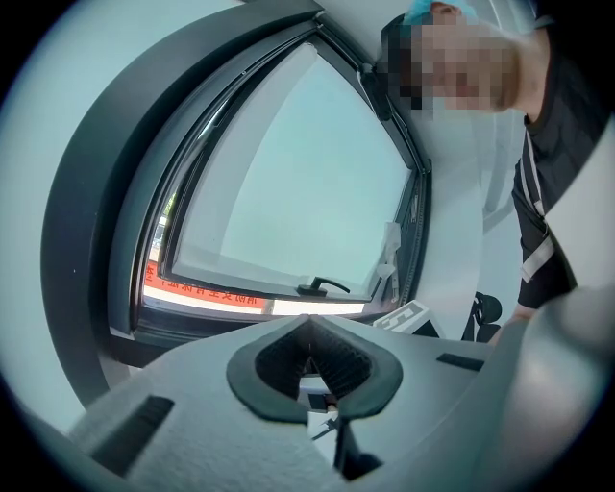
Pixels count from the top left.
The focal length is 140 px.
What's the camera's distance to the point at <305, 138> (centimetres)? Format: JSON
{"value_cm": 34}
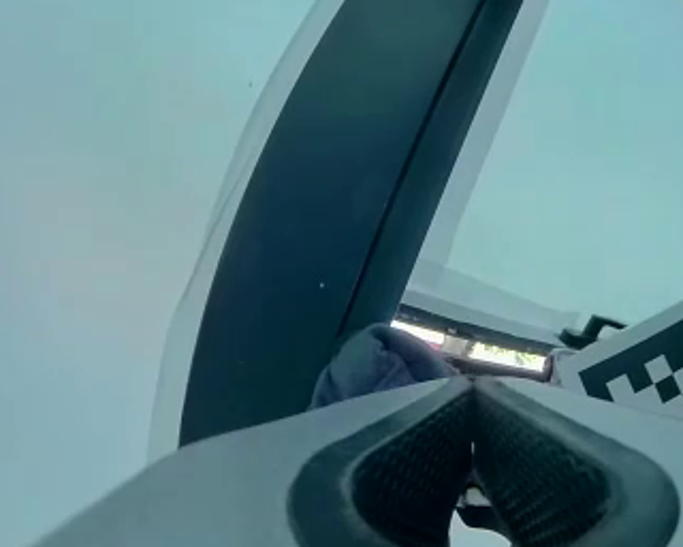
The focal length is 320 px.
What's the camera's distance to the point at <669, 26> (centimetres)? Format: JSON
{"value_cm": 26}
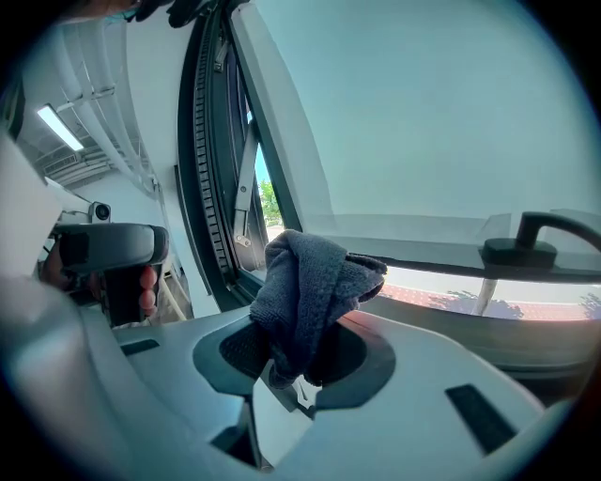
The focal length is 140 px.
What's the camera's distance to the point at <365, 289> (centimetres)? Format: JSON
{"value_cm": 7}
